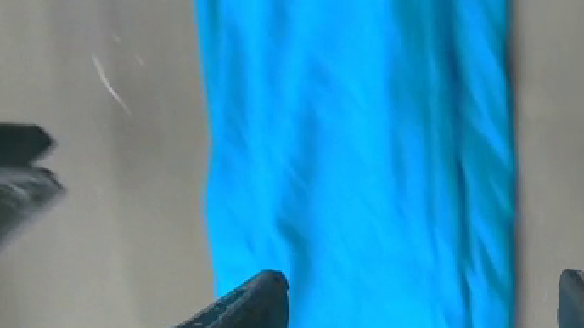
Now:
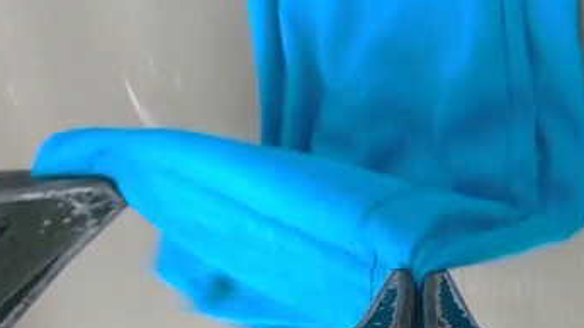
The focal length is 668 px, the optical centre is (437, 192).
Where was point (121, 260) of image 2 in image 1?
[92, 230]
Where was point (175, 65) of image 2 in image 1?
[137, 46]
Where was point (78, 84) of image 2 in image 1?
[53, 54]
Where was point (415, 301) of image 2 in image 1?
on the gripper
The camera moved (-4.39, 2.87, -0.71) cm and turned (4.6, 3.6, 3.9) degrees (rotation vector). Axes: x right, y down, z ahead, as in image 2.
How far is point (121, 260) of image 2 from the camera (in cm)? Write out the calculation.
Match in image 1: (92, 230)
Lens distortion: small
Corrected for the turn = (92, 230) rotated by (-4.6, -3.6, -3.9) degrees = (39, 312)
Parallax in x = 39 - 121 = -82 px
Pixels from centre = 39 - 437 = -398 px
Depth = (focal length × move right - pixels from centre × move ahead) / parallax = (668 × (-4.39) - (-398) × (-0.71)) / (-82) = (-2932.52 - 282.58) / (-82) = -3215.1 / (-82) = 39.2 cm
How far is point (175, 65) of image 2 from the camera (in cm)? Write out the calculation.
Match in image 1: (137, 46)
Lens distortion: small
Corrected for the turn = (137, 46) rotated by (-4.6, -3.6, -3.9) degrees = (82, 120)
Parallax in x = 82 - 175 = -93 px
Pixels from centre = 82 - 437 = -355 px
Depth = (focal length × move right - pixels from centre × move ahead) / parallax = (668 × (-4.39) - (-355) × (-0.71)) / (-93) = (-2932.52 - 252.05) / (-93) = -3184.57 / (-93) = 34.2 cm
